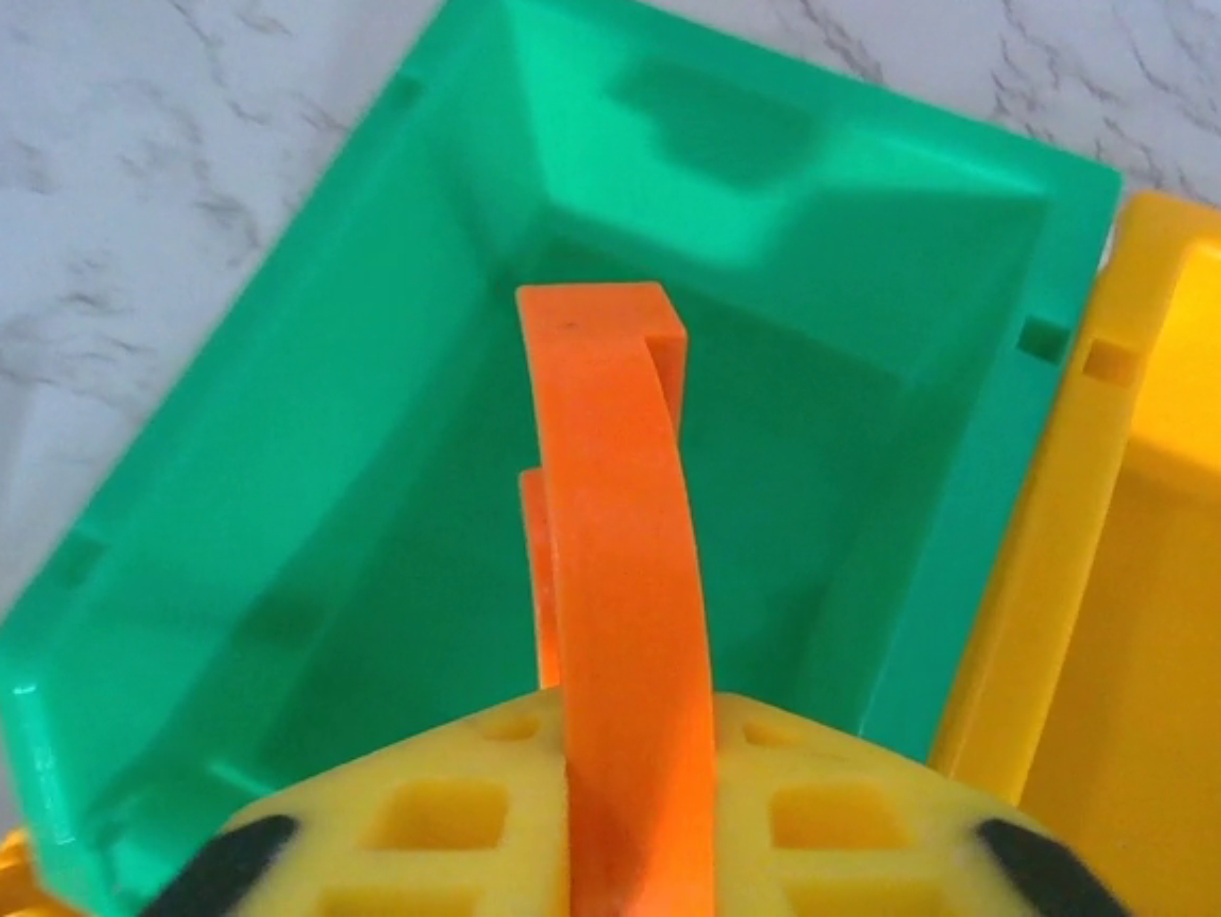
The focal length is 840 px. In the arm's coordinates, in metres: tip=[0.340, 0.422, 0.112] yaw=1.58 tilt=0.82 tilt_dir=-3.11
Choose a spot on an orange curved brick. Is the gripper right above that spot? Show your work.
Orange curved brick: pixel (615, 535)
Where the gripper would land: (641, 736)
Gap right in the picture ≈ -0.002 m
Gap up in the picture ≈ 0.017 m
Picture right, in the arm's axes = (cos(yaw), sin(yaw)) = (cos(1.58), sin(1.58)) = (-0.009, 1.000)
Picture up, in the arm's axes = (-sin(yaw), cos(yaw)) = (-1.000, -0.009)
Move = gap right * picture right + gap up * picture up = -0.002 * (-0.009, 1.000) + 0.017 * (-1.000, -0.009) = (-0.017, -0.002) m
Goal = tip + move = (0.340, 0.422) + (-0.017, -0.002) = (0.323, 0.420) m
Distance to move = sqrt((-0.017)^2 + (-0.002)^2) = 0.017 m
Lined up (within 0.02 m)? 0.017 < 0.02, so yes
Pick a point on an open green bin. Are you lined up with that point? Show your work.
Open green bin: pixel (275, 386)
Where the gripper would land: (641, 736)
Gap right in the picture ≈ -0.060 m
Gap up in the picture ≈ 0.053 m
Picture right, in the arm's axes = (cos(yaw), sin(yaw)) = (cos(1.58), sin(1.58)) = (-0.009, 1.000)
Picture up, in the arm's axes = (-sin(yaw), cos(yaw)) = (-1.000, -0.009)
Move = gap right * picture right + gap up * picture up = -0.060 * (-0.009, 1.000) + 0.053 * (-1.000, -0.009) = (-0.052, -0.060) m
Goal = tip + move = (0.340, 0.422) + (-0.052, -0.060) = (0.288, 0.362) m
Distance to move = sqrt((-0.052)^2 + (-0.060)^2) = 0.079 m
Lined up (within 0.02 m)? 0.079 >= 0.02, so no
